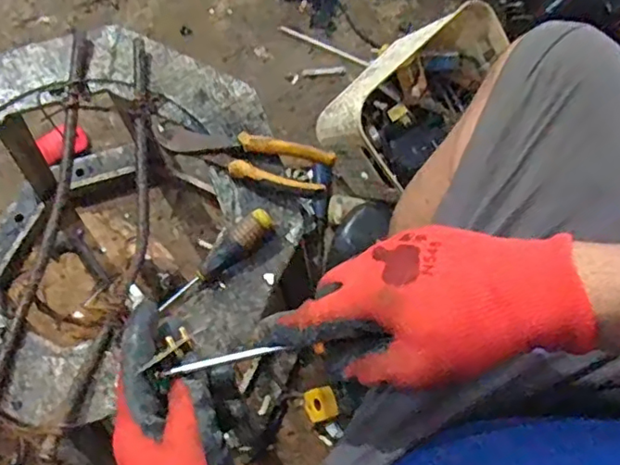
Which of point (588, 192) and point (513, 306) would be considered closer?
point (513, 306)

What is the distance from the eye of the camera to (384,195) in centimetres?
91.0

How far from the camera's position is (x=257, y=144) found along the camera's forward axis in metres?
0.58

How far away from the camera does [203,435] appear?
33.2 cm

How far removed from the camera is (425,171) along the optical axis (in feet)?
1.98

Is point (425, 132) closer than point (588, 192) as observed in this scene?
No

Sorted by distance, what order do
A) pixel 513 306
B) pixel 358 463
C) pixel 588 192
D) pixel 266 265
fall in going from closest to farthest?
pixel 513 306, pixel 358 463, pixel 588 192, pixel 266 265

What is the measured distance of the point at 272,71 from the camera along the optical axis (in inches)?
41.29

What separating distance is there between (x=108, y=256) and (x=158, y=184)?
0.14 metres

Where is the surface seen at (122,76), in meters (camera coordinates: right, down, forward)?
(-0.195, -0.160, 0.608)

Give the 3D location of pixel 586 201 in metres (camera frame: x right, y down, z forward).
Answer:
(0.201, -0.021, 0.461)

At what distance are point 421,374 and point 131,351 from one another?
0.606 feet

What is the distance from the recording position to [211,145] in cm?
58.3

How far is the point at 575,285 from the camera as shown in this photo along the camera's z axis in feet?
0.97

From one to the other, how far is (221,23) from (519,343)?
0.91 m

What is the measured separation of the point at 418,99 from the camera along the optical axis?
37.34 inches

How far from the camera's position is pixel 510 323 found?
298 millimetres

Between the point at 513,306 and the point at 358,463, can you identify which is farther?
the point at 358,463

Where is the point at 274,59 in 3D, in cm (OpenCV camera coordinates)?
(-6.6, -29.8, 105.8)

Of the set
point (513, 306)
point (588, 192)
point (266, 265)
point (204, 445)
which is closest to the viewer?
point (513, 306)

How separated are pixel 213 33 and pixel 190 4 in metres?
0.07

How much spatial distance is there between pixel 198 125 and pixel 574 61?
334 millimetres

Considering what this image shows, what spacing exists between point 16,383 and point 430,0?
3.156ft
